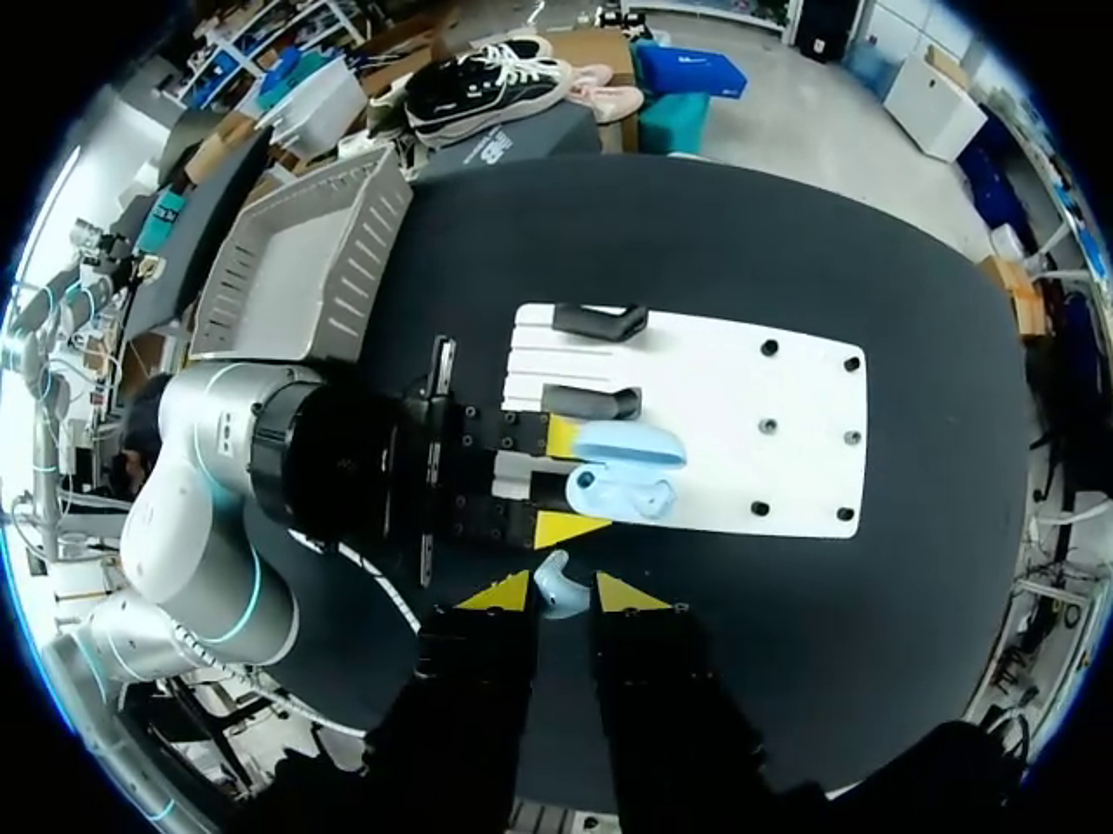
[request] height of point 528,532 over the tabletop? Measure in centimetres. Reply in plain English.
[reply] It's 10.9 centimeters up.
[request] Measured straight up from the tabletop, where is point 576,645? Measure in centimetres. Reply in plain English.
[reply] It's 0.0 centimeters up.
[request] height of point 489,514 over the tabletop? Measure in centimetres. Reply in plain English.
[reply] It's 10.8 centimeters up.
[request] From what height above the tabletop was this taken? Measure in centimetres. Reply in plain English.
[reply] It's 27.3 centimeters up.
